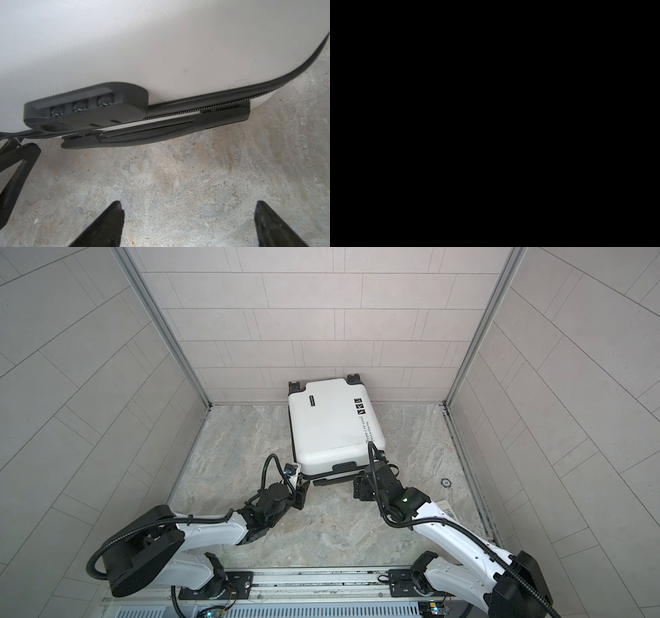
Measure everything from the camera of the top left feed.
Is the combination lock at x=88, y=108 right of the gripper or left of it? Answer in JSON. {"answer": "left"}
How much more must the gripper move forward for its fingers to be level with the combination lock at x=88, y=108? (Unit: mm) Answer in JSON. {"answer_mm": 26}
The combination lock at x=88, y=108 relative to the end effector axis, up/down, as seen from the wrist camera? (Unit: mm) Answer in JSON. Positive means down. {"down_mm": -47}
